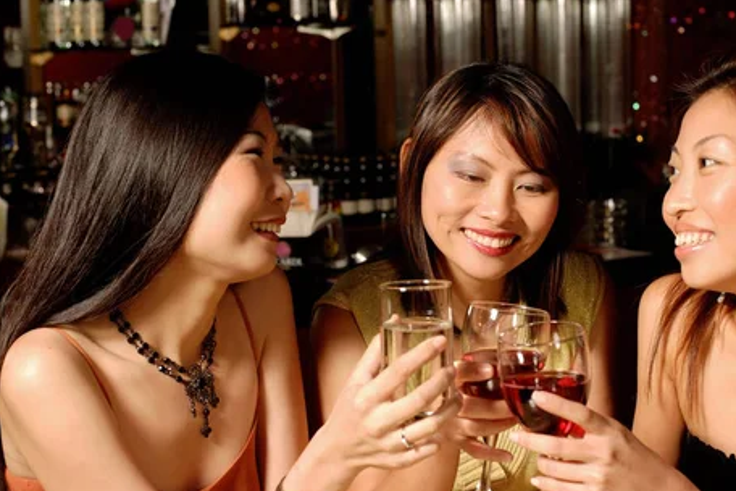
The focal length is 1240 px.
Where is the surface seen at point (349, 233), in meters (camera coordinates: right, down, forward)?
(-0.09, -0.06, 5.79)

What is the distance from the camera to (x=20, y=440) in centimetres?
196

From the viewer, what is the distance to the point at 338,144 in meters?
6.28

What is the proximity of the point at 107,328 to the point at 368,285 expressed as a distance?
58 cm

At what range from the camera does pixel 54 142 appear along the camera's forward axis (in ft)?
18.2

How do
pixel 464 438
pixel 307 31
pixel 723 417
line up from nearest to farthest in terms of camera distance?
pixel 464 438
pixel 723 417
pixel 307 31

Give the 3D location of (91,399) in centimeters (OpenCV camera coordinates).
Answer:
(-42, 23, 190)

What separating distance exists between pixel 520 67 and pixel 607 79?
4330 mm

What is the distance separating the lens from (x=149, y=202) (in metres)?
1.95

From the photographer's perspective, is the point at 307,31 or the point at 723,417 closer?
the point at 723,417

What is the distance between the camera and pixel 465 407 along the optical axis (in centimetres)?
176

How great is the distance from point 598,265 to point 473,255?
41 centimetres

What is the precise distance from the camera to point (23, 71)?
217 inches

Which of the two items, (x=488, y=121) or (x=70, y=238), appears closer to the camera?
(x=70, y=238)

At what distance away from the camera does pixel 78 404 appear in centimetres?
188

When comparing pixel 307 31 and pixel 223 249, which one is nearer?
pixel 223 249

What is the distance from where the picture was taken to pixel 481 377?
175 centimetres

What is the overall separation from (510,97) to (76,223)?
850 mm

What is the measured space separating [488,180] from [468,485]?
1.93ft

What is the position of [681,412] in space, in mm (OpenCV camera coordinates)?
(574, 305, 2253)

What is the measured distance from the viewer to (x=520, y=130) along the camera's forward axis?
2.30m

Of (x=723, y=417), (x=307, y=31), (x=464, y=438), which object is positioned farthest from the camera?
(x=307, y=31)

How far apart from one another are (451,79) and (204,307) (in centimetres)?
68
